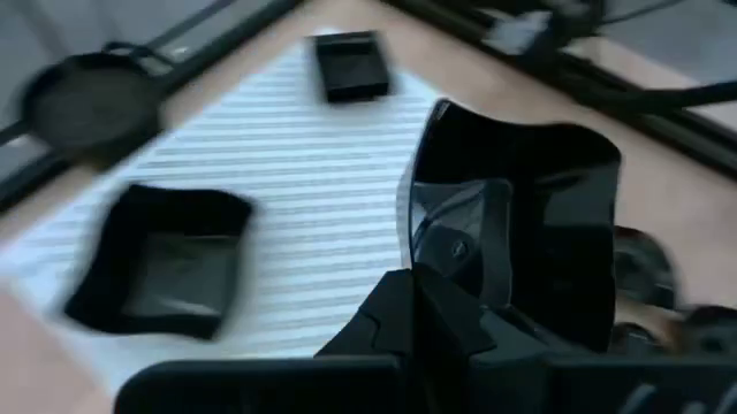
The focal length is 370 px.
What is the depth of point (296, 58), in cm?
33.8
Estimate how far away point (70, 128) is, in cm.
34.4
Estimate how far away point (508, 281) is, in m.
0.128
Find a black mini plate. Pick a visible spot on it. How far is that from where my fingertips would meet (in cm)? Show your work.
Where the fingertips would meet: pixel (405, 275), depth ≈ 11.0 cm
Black mini plate: pixel (351, 62), depth ≈ 31.5 cm
Forward = object depth - fingertip depth = 31.5 - 11.0 = 20.5 cm
Right of the fingertips ≈ -2.7 cm
Down from the fingertips ≈ -14.4 cm
Distance = √(forward² + right² + down²) = √(20.5² + (-2.7)² + (-14.4)²) = 25.2 cm
